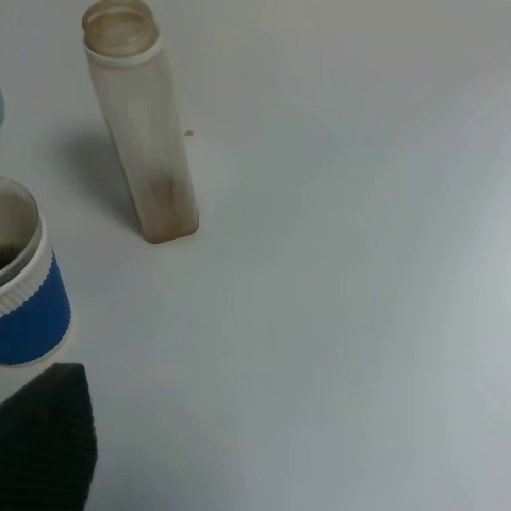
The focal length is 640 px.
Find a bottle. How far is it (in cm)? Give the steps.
Position in the image: (138, 122)
Edges: (107, 127), (175, 110)
Size in pixels = sqrt((175 - 107)^2 + (127 - 110)^2) = 70 px
Real size: about 4.0 cm
Depth = focal length * real size / size in pixels = 640 * 4.0 / 70 = 36.6 cm
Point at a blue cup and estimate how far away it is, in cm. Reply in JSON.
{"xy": [3, 279], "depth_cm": 32.3}
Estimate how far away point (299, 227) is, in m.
0.46
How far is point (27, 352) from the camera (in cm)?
37.2
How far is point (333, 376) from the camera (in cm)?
38.5
